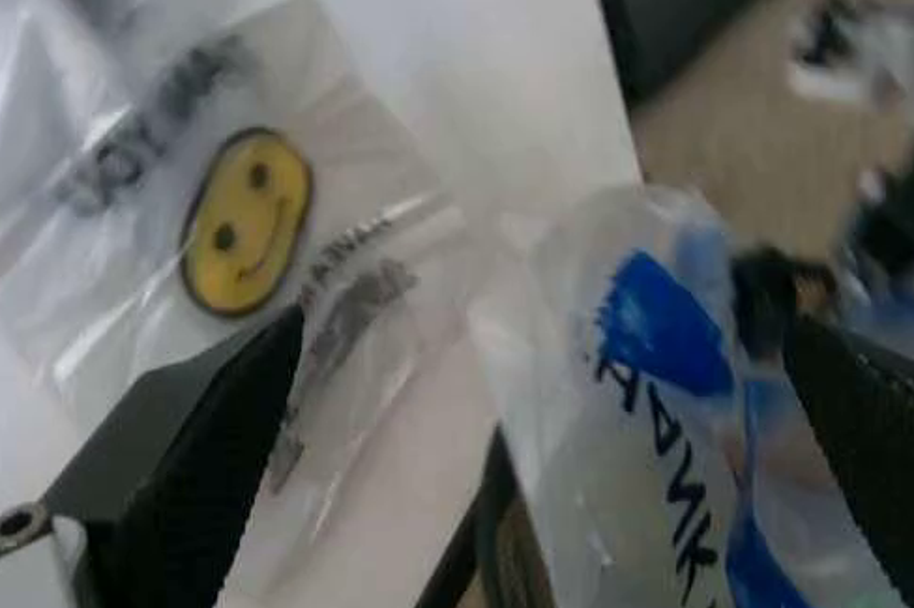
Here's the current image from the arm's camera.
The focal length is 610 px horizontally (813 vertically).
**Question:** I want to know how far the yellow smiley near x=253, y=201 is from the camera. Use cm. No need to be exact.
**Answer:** 46 centimeters.

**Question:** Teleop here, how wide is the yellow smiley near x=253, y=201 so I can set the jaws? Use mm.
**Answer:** 78 millimeters or so.

